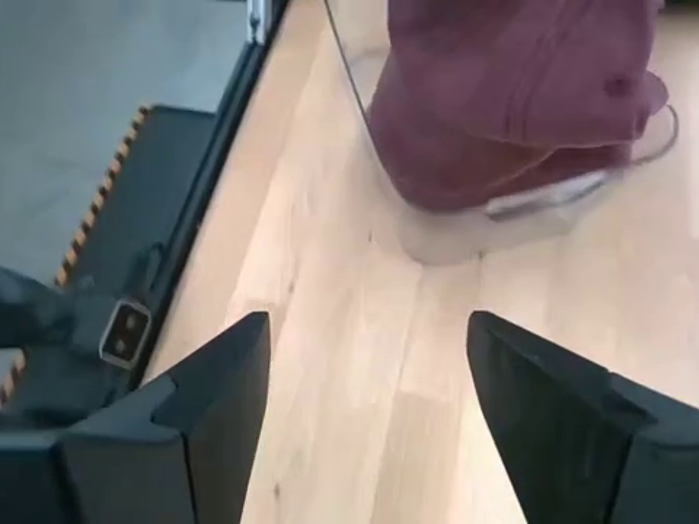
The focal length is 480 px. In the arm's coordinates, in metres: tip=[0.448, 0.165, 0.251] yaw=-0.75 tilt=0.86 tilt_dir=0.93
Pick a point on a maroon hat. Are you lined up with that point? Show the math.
Maroon hat: pixel (510, 88)
Spot straight below the gripper: (374, 458)
Gap right in the image: about 0.086 m
Gap up in the image: about 0.176 m
Image right, in the arm's axes = (cos(yaw), sin(yaw)) = (cos(-0.75), sin(-0.75)) = (0.732, -0.682)
Image up, in the arm's axes = (-sin(yaw), cos(yaw)) = (0.682, 0.732)
Move = gap right * image right + gap up * image up = 0.086 * (0.732, -0.682) + 0.176 * (0.682, 0.732) = (0.183, 0.070) m
Goal = tip + move = (0.448, 0.165) + (0.183, 0.070) = (0.631, 0.235) m
Length of the move = sqrt(0.183^2 + 0.070^2) = 0.196 m
Lined up (within 0.02 m)? 0.196 >= 0.02, so no
